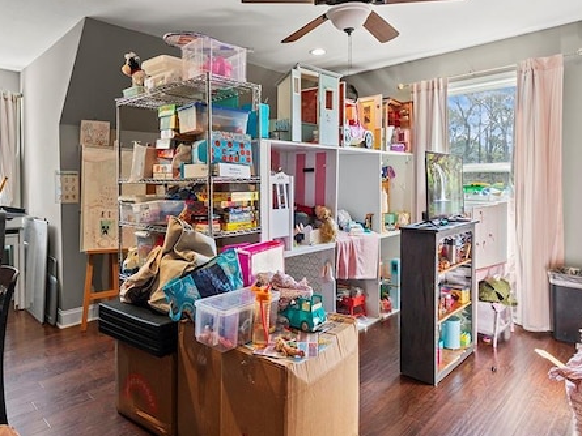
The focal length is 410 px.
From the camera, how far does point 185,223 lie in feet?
7.38

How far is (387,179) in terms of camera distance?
4313 mm

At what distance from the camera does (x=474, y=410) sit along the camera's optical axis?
2.42 meters

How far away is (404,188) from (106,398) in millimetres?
3437

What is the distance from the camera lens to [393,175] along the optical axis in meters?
4.41

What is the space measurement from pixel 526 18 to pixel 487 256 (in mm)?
1968

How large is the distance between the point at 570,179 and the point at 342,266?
208 cm

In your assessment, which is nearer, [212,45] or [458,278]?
[212,45]

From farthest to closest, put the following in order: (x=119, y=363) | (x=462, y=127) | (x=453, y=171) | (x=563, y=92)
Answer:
(x=462, y=127), (x=563, y=92), (x=453, y=171), (x=119, y=363)

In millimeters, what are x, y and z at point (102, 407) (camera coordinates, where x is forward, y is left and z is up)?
(2366, 1079, -1085)

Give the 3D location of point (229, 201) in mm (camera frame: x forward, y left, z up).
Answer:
(2454, 369, 100)

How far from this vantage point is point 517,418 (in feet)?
7.68

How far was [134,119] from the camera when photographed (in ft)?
12.4

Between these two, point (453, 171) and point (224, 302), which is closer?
point (224, 302)

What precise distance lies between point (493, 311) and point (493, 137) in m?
1.73

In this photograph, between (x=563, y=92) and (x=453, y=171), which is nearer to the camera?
(x=453, y=171)

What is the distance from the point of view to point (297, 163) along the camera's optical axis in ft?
11.6

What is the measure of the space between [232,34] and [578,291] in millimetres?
3580

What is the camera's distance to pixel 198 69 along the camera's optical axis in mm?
2378

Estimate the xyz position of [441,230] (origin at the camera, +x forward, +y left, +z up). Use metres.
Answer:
(2.61, -0.93, -0.07)

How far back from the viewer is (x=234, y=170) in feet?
7.94

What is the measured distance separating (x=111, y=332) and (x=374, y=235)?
227cm

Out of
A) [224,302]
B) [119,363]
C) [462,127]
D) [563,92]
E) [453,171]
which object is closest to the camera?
[224,302]
